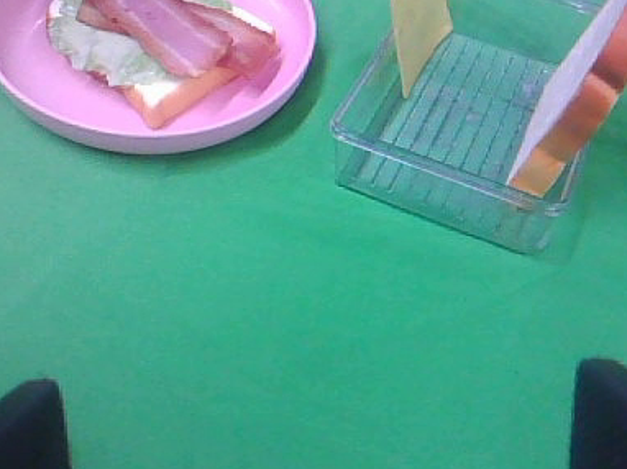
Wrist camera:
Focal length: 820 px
Is the plate near <58, 95> situated within 180 mm of the tips of the gripper's fingers, straight-line? (yes/no)
Answer: no
Using the wrist camera's axes, express the position of the sandwich near <150, 28> relative to the plate near <58, 95> as left/right, up/down and forward/back distances. (in millimetres)
Answer: right 56 mm / up 41 mm / back 2 mm
